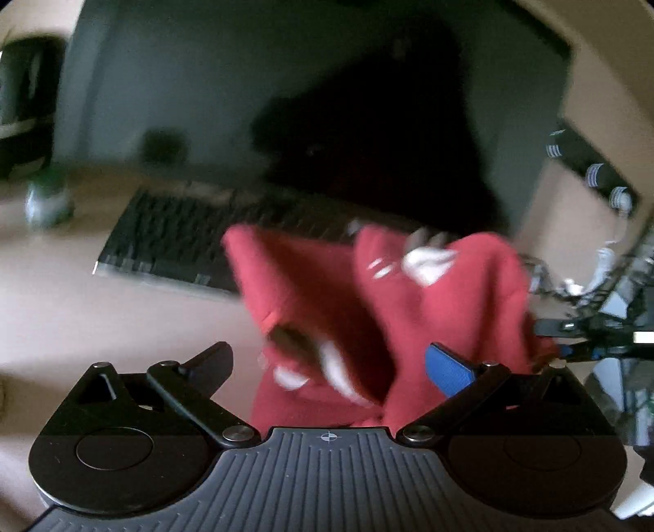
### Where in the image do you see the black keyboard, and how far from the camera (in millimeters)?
[172, 242], 313 millimeters

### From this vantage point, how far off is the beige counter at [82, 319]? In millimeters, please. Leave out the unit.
219

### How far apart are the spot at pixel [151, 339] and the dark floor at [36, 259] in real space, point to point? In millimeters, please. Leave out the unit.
No dark floor visible

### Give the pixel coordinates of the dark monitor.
[286, 94]

